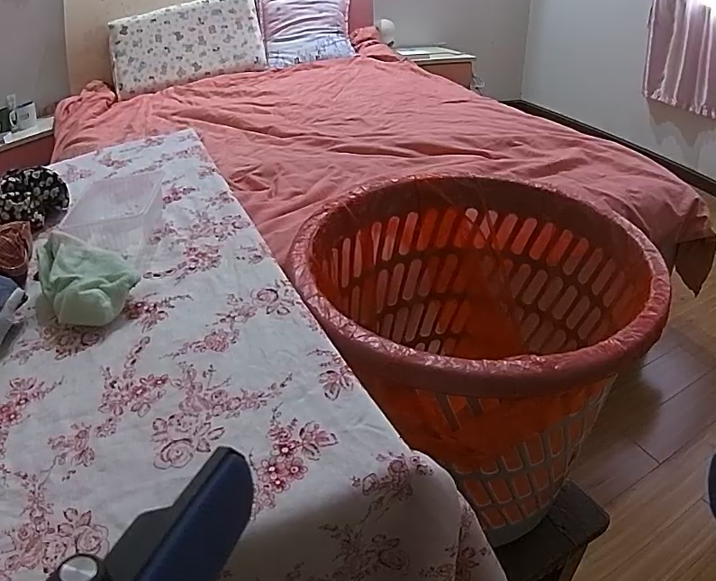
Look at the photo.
camera range to the pink cover at pixel [415, 137] (m): 1.4
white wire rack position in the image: White wire rack not found
